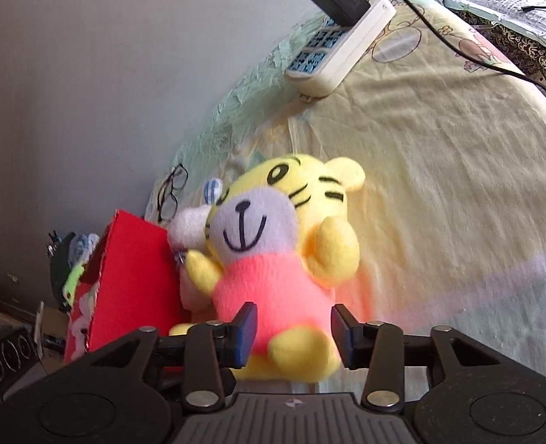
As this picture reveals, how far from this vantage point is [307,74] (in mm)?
338

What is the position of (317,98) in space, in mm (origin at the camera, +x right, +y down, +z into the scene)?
(54, -156, 364)

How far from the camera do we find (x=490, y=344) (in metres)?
0.128

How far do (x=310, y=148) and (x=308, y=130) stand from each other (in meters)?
0.029

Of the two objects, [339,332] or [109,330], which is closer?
[339,332]

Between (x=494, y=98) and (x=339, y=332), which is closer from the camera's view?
(x=339, y=332)

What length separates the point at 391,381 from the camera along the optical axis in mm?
59

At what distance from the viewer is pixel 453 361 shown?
6.2cm

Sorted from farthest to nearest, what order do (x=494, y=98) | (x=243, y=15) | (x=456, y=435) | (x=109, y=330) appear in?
(x=243, y=15), (x=109, y=330), (x=494, y=98), (x=456, y=435)

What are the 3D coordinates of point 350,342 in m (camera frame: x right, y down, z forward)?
(0.027, 0.042, 0.099)

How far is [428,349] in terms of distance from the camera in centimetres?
7.9

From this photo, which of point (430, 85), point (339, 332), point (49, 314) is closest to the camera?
point (339, 332)

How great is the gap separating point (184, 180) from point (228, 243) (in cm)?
44.7

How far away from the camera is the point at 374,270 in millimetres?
211

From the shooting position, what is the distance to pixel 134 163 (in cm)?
82.9

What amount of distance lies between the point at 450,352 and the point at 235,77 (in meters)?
0.685

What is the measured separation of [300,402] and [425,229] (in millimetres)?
172

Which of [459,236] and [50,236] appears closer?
[459,236]

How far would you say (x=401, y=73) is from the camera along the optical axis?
0.265m

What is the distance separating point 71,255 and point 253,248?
3.162 feet

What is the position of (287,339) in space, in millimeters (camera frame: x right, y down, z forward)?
(8, 67, 167)

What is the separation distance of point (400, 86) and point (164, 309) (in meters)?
0.370

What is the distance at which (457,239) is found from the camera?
17.0 cm
